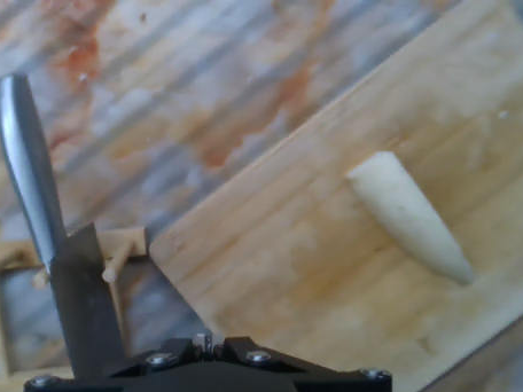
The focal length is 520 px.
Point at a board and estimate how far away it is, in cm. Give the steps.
Pixel: (280, 259)
Endpoints: (317, 114), (489, 338)
Apparent size = √((489 - 317)² + (338 - 114)²) = 282 px
Actual size ≈ 23.5 cm
Distance = focal length × actual size / apparent size = 520 × 23.5 / 282 = 43.3 cm
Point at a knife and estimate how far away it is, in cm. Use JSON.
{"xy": [71, 257], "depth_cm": 35.9}
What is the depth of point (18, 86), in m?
0.324
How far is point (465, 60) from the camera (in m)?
0.402
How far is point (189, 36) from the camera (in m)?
0.410
